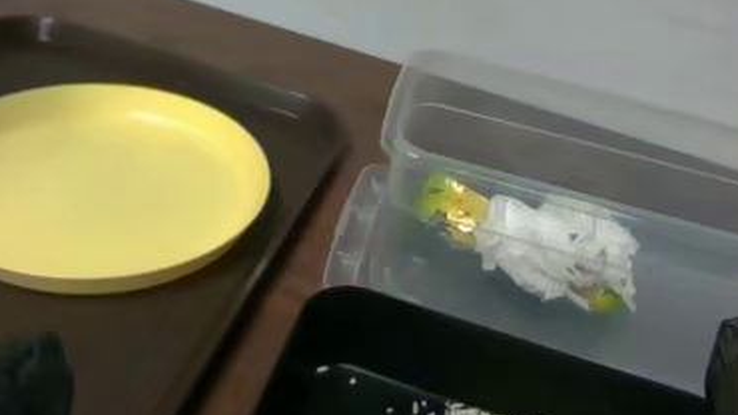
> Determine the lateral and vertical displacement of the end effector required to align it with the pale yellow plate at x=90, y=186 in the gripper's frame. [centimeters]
left 16.5cm; down 10.5cm
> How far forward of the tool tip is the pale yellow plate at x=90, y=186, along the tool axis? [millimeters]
255mm
